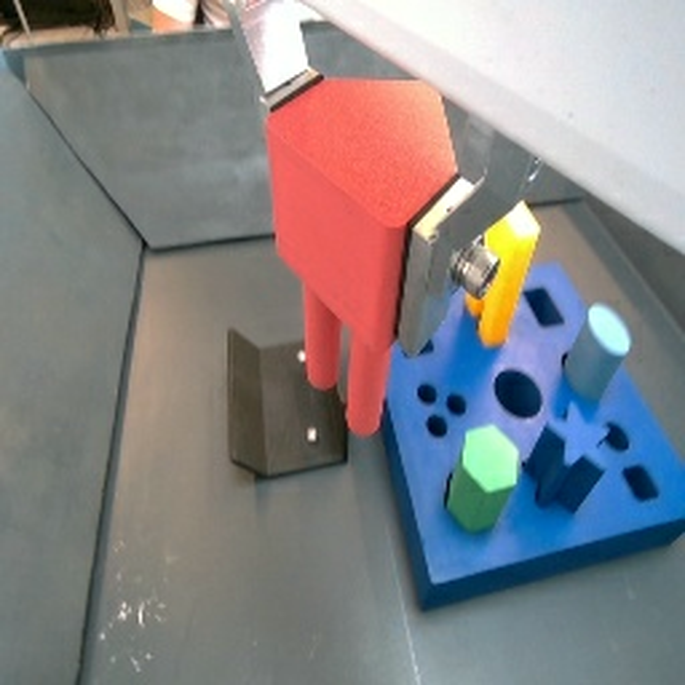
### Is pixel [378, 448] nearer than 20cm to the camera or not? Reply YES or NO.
NO

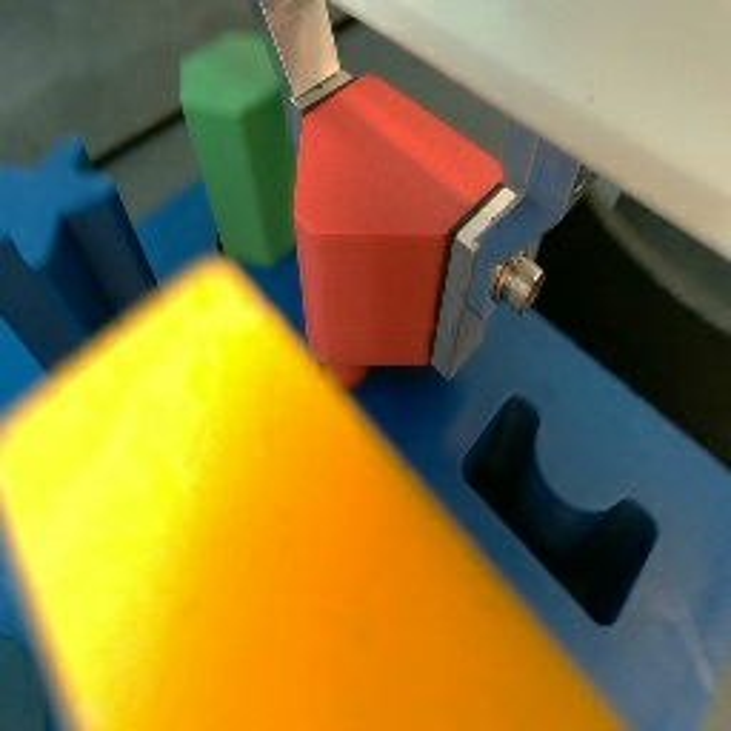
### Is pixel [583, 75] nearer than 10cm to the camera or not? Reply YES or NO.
YES

